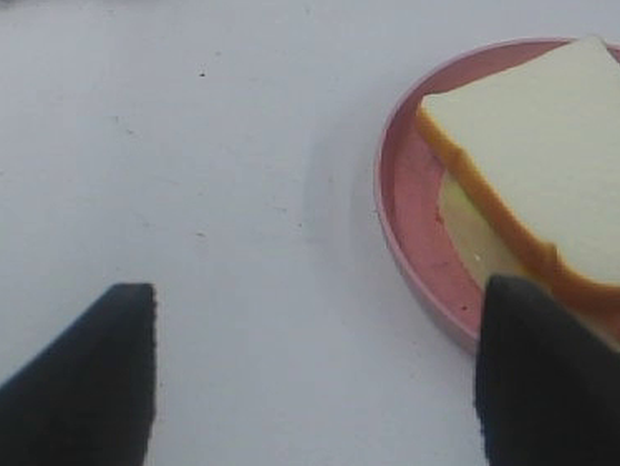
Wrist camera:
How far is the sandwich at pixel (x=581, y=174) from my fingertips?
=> Approx. 0.273 m.
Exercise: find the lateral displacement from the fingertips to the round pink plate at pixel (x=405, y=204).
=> Right: 0.051 m.
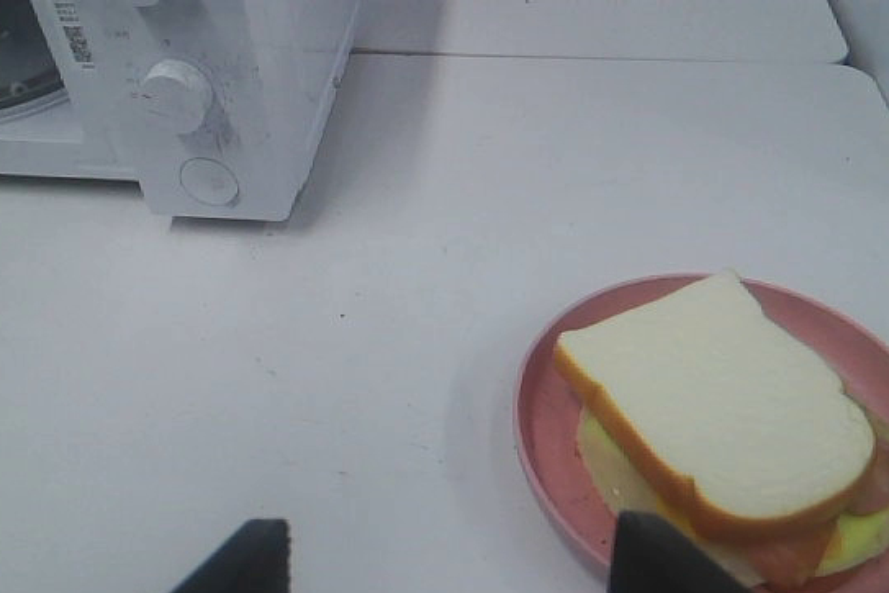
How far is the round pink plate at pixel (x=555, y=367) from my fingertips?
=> Approx. 0.297 m.
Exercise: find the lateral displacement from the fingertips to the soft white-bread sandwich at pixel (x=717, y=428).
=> Right: 0.123 m.
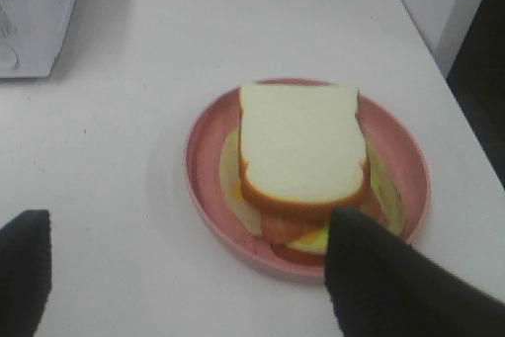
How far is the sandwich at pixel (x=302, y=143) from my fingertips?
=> Approx. 0.301 m.
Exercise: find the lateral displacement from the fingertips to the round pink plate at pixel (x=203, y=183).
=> Right: 0.019 m.
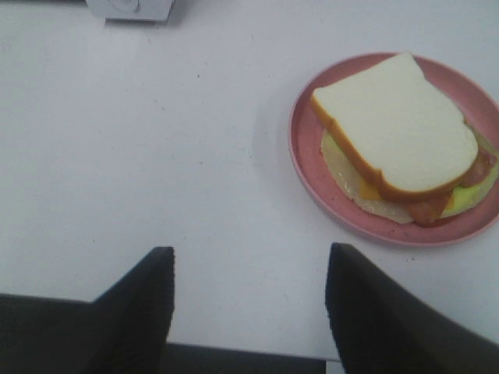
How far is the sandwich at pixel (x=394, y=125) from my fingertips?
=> Approx. 0.257 m.
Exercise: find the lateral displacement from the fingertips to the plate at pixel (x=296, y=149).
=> Right: 0.051 m.
